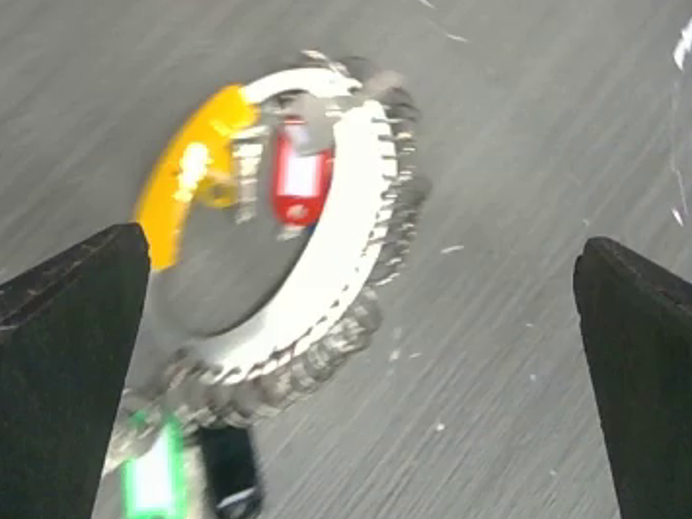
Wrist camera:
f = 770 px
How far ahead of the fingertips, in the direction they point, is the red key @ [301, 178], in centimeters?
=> 11.1 centimeters.
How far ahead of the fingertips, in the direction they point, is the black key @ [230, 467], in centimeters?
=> 1.3 centimeters.
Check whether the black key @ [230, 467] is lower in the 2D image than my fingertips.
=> Yes.
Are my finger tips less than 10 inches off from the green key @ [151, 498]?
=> Yes.
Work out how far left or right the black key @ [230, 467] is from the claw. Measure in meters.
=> 0.052 meters to the left.
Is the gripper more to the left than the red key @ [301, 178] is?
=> No.
